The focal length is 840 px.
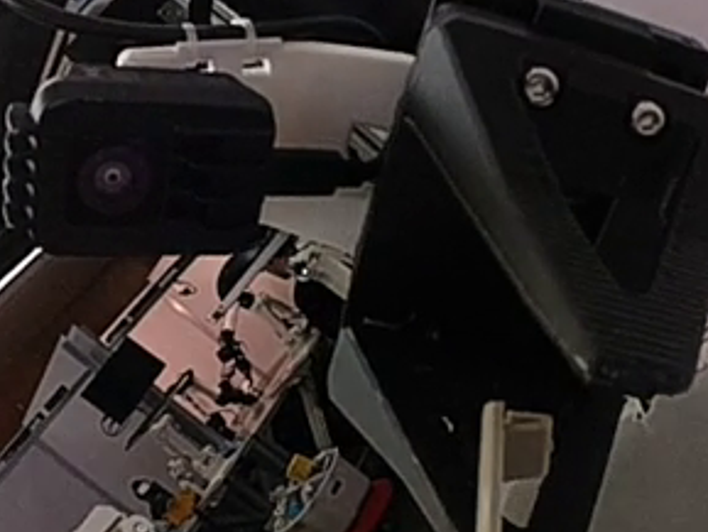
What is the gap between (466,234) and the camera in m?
0.177

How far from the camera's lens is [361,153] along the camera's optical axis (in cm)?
20.0

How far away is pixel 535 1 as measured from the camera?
0.162 m

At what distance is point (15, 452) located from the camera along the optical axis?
338.3 centimetres

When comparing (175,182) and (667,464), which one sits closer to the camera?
(175,182)

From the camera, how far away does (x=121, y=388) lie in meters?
3.454

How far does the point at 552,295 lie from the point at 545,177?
23 mm

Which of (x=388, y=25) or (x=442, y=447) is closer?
(x=442, y=447)

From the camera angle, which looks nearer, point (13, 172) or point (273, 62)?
point (13, 172)

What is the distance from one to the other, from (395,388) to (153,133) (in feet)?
0.227

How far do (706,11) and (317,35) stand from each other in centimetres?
45.8

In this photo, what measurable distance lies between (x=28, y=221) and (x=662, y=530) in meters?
0.557

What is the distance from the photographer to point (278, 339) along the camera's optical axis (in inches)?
140.62

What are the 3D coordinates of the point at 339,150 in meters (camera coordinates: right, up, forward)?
(-0.004, 0.027, 0.199)

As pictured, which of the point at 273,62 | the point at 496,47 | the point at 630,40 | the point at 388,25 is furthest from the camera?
the point at 388,25

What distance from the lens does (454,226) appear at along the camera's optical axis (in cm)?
17.6

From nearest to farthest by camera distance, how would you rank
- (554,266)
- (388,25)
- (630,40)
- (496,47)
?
(554,266) < (496,47) < (630,40) < (388,25)

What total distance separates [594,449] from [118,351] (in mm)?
3516

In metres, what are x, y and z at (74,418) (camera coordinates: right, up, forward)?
(-1.218, -0.647, 3.494)

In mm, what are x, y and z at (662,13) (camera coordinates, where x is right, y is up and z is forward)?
(231, 194, 593)

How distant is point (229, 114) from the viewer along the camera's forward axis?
16.5cm

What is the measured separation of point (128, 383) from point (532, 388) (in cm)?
346.9

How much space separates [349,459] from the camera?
258.5 centimetres
